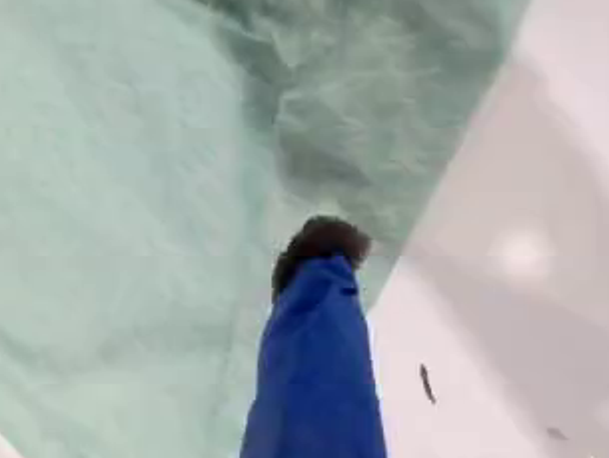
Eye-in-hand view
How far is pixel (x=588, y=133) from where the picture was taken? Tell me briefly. Somewhere near 208 millimetres.
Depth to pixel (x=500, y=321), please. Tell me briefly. Depth: 234 millimetres.
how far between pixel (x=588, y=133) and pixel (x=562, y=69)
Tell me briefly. Estimated: 14 millimetres.
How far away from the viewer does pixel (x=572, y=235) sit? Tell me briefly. Roughly 217 millimetres from the viewpoint.
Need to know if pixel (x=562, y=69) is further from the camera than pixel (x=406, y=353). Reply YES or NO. NO
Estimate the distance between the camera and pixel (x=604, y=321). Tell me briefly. Roughly 222 millimetres from the viewpoint.
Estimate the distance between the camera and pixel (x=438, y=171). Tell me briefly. 226 millimetres, roughly.
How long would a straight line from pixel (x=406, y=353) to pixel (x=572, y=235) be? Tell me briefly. About 58 millimetres.
